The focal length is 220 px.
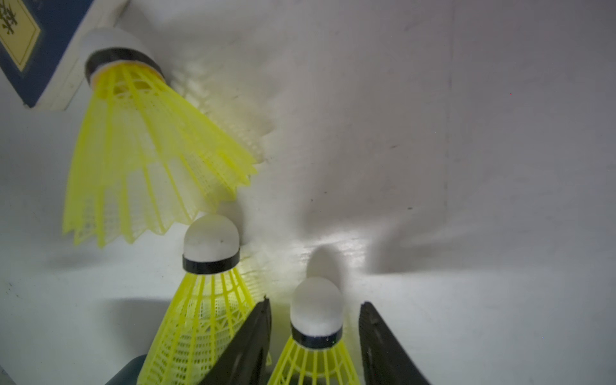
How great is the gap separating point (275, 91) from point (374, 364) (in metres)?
0.107

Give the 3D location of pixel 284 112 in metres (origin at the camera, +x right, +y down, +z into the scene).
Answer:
(-0.011, -0.032, 0.094)

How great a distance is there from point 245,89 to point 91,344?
0.316m

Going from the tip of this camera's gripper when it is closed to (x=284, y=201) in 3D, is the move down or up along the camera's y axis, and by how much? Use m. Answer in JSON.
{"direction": "up", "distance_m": 0.046}

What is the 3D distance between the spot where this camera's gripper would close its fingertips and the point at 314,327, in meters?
0.007

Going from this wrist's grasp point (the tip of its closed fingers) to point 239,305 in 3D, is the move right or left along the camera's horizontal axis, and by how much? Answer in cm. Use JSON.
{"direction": "left", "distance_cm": 3.7}

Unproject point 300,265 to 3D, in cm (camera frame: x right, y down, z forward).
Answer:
(-0.5, 3.8, 12.0)

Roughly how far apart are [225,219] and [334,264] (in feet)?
0.201

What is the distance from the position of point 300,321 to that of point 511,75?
0.119 meters

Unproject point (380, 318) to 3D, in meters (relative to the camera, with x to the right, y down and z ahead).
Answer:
(0.027, 0.045, 0.083)

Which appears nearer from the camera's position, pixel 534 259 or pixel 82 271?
pixel 534 259

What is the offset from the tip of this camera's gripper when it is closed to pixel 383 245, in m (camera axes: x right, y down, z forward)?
(0.035, -0.027, 0.007)

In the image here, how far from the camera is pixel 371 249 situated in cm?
10.5

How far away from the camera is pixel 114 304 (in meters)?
0.189

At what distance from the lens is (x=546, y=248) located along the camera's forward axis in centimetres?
8.4

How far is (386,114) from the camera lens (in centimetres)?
8.4

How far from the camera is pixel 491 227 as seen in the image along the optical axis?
0.286 feet

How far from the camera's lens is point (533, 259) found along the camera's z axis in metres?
0.087

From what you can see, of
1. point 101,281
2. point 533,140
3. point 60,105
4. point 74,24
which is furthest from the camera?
point 101,281

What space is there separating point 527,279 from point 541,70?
0.076 metres

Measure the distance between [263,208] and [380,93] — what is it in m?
0.075

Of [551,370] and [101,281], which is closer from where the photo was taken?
[551,370]

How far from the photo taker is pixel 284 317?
137 mm

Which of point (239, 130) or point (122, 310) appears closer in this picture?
point (239, 130)

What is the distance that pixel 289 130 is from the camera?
0.096 m

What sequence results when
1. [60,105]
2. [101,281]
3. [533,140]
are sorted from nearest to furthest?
[533,140]
[60,105]
[101,281]

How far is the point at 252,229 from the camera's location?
0.398 feet
